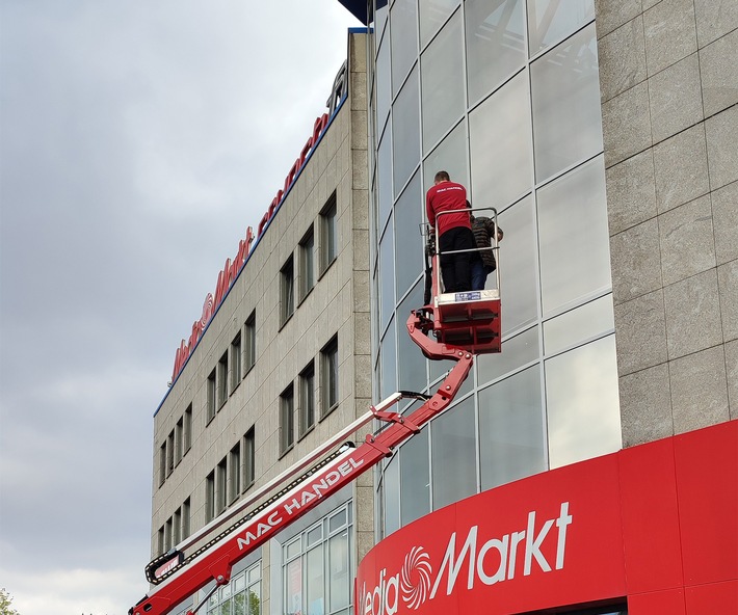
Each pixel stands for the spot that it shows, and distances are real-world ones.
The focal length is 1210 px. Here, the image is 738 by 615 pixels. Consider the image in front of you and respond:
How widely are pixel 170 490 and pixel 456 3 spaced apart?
3288 cm

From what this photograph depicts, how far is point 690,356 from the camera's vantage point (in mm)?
12898

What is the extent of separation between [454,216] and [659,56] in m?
3.26

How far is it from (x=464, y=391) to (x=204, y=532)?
544cm

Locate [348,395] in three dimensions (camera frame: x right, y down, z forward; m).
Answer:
(-0.44, 1.90, 26.19)

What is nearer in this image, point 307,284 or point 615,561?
point 615,561

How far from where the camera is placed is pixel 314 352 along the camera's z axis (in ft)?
95.8

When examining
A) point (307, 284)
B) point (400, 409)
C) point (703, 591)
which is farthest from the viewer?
point (307, 284)

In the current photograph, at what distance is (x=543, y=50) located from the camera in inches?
627

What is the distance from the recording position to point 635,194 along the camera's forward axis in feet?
46.2

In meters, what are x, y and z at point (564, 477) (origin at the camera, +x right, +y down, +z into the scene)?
(2.13, 1.85, 13.16)

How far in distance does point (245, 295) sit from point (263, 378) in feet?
13.9

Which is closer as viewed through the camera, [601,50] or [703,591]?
[703,591]

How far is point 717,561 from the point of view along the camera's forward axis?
37.2ft

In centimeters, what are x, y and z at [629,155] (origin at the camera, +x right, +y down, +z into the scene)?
(307, -180, 1429)

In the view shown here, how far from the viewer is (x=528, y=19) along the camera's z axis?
16266 millimetres

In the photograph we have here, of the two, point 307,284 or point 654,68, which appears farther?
point 307,284

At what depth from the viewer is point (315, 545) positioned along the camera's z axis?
27328mm

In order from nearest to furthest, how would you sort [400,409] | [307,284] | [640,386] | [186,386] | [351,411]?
[640,386], [400,409], [351,411], [307,284], [186,386]

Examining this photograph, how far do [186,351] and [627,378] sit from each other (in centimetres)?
3568

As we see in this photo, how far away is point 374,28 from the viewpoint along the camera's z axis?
77.7ft

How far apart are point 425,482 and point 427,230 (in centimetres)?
495

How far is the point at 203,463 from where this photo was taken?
41.4 m
